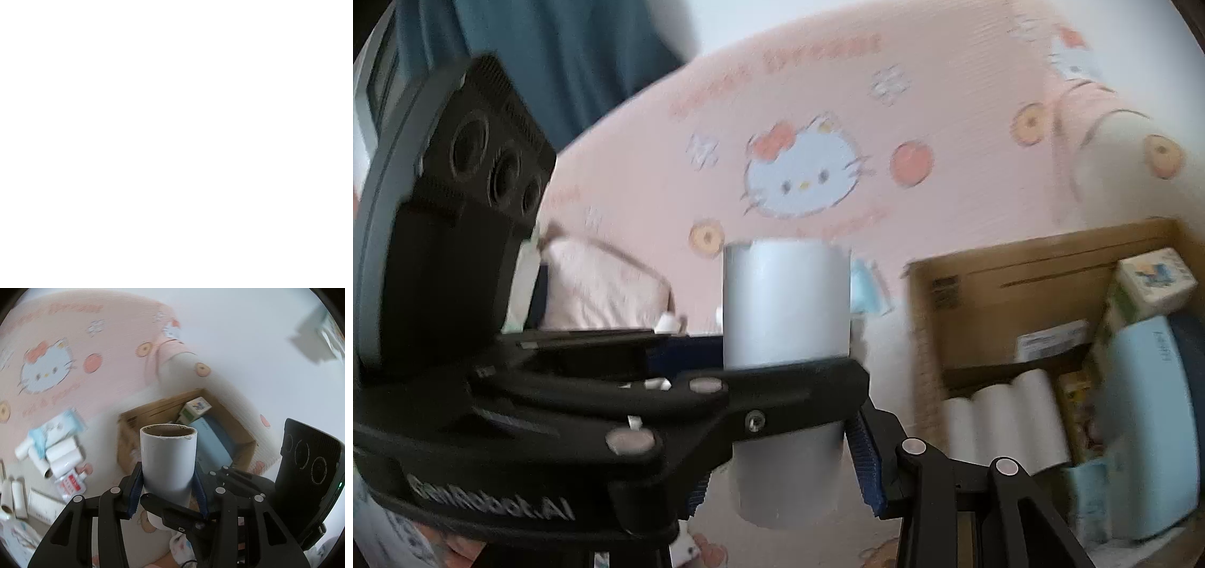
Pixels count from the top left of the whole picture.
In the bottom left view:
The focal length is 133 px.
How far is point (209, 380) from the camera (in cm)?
37.8
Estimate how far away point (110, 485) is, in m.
0.298
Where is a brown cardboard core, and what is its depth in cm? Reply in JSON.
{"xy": [168, 460], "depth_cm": 9.3}
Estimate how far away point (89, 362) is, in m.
0.328
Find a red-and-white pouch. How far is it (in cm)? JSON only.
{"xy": [71, 482], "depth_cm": 25.0}
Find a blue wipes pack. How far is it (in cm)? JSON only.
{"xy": [55, 428], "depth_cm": 26.5}
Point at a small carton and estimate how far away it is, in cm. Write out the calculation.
Location: (194, 410)
Edges: (185, 403), (197, 419)
Size in the image = √((197 − 185)² + (419 − 403)²) = 20 px
Real size ≈ 5.1 cm
Distance from the camera = focal length × real size / size in the image = 133 × 5.1 / 20 = 33.9 cm
